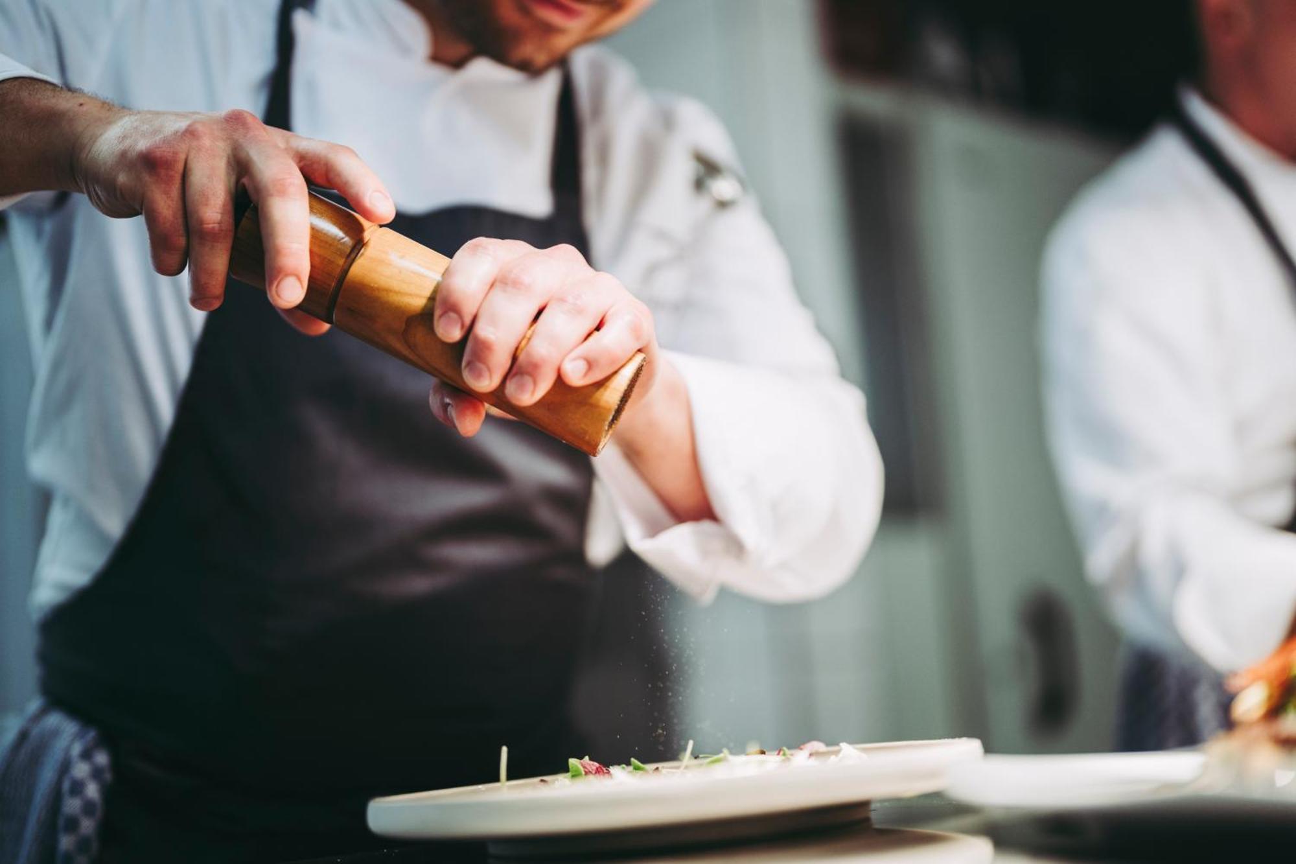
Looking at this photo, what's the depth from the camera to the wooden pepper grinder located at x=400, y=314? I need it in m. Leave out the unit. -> 0.855
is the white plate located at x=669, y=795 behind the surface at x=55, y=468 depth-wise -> No
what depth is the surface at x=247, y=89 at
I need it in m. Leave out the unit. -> 1.055
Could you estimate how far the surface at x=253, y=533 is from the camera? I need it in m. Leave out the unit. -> 1.052
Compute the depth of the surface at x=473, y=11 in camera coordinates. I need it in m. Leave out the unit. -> 1.125
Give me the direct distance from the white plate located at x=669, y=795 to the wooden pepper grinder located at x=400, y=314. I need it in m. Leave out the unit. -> 0.260
